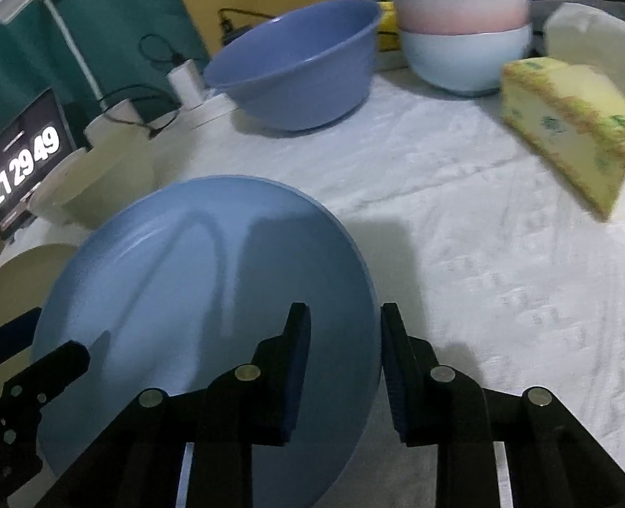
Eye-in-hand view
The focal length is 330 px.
- The spot at (404, 416): less than 4 centimetres from camera?
= No
- Work out how far the spot at (556, 439) is from the camera's viewpoint. Measure in cm. Just the number.
= 4.6
- Measure how far the spot at (556, 439) and the spot at (488, 347) are from each other. Measure in cm. Just the number.
= 7.4
